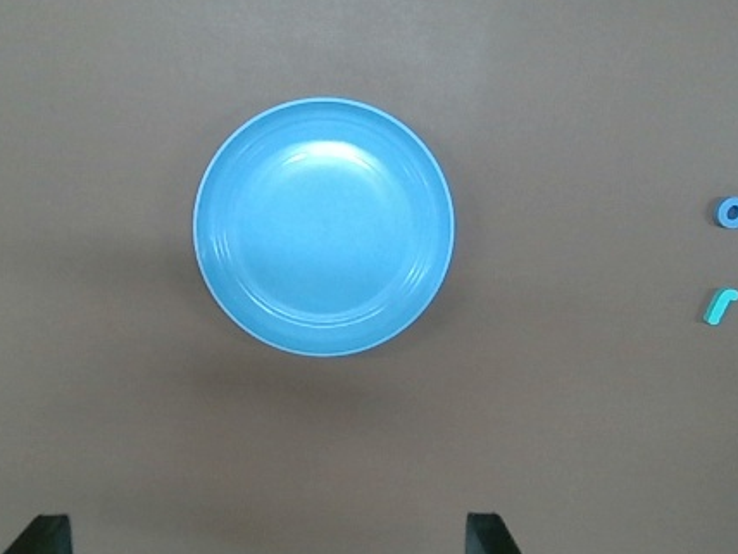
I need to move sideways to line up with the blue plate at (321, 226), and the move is 0.017 meters right.
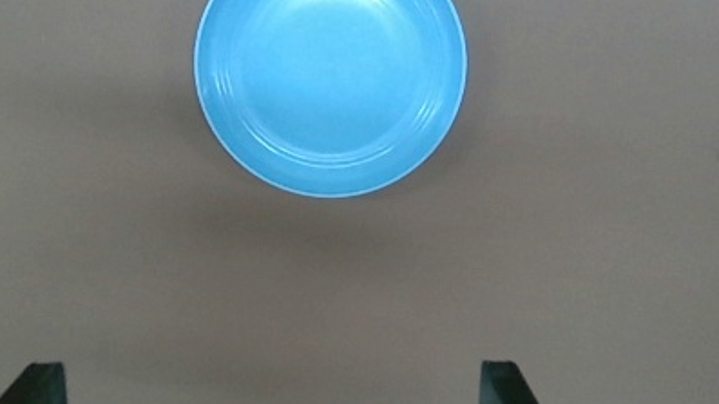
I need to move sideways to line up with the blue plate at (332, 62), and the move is 0.020 meters right.
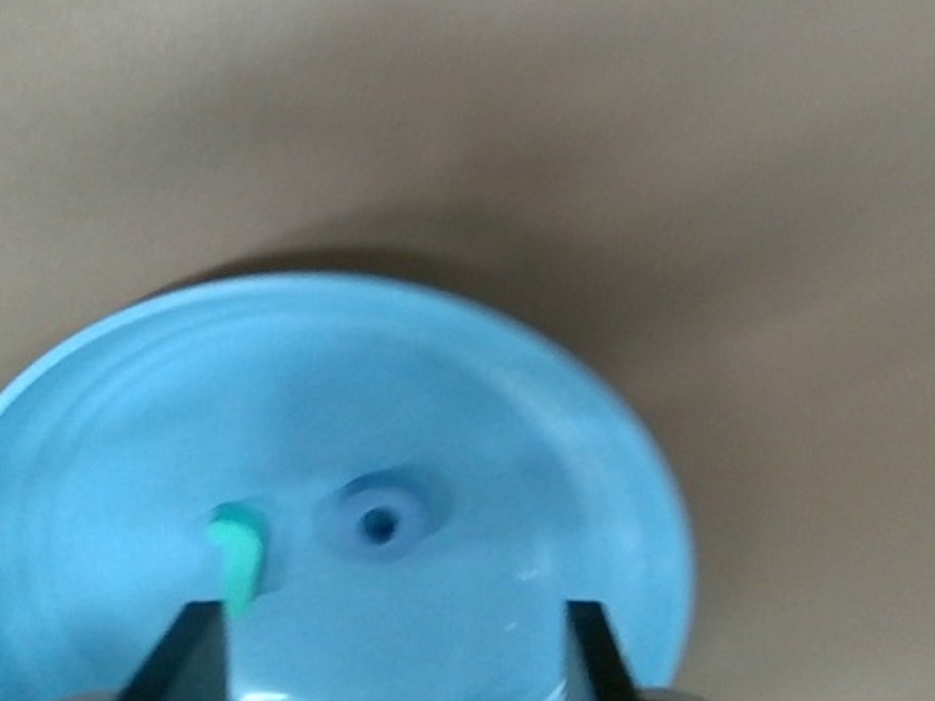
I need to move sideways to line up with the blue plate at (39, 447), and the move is 0.091 meters left.
